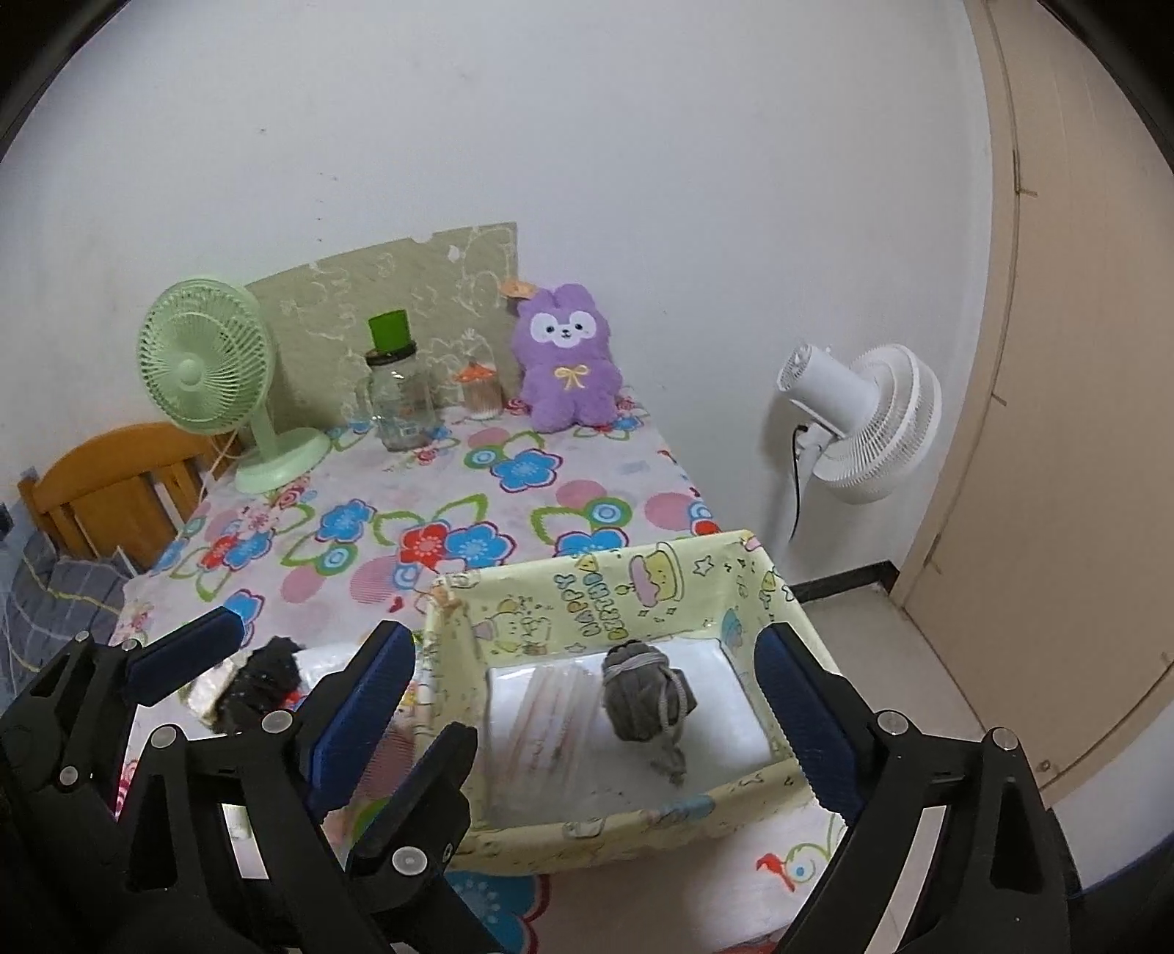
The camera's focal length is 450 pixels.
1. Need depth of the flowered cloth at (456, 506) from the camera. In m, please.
Roughly 0.473 m
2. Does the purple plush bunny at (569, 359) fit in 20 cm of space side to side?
Yes
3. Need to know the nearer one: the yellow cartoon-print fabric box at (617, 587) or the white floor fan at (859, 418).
The yellow cartoon-print fabric box
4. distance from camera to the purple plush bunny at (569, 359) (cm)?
Roughly 57.2 cm
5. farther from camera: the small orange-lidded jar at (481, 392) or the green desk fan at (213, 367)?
The small orange-lidded jar
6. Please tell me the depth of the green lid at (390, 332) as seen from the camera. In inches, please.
Roughly 19.8 in
